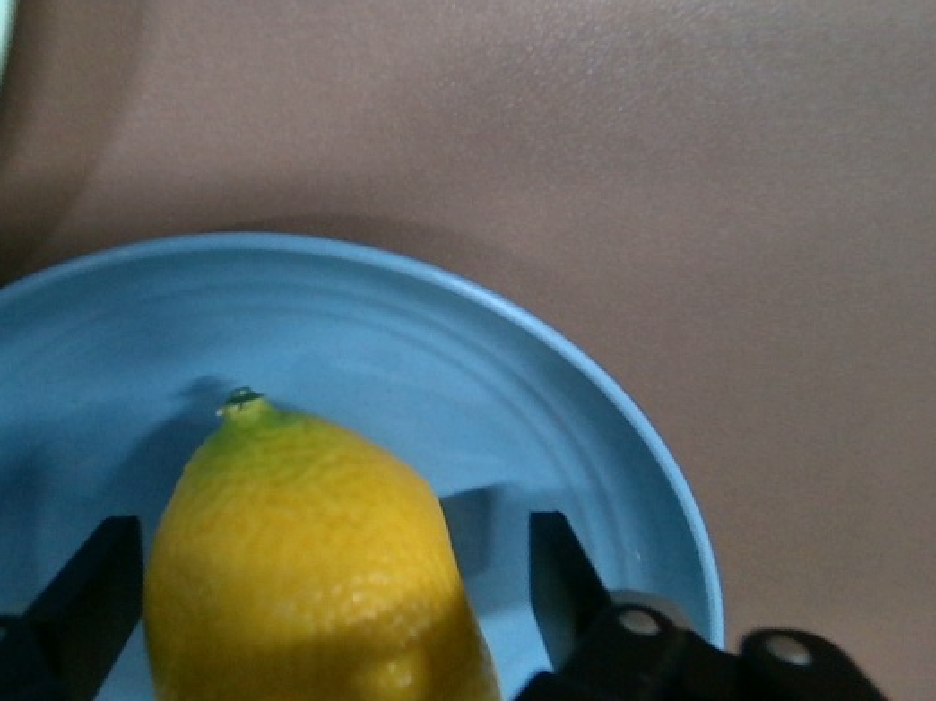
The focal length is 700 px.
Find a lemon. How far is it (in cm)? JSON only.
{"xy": [303, 583], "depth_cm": 10.5}
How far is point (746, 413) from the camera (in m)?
0.163
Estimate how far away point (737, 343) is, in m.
0.159
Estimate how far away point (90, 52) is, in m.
0.141
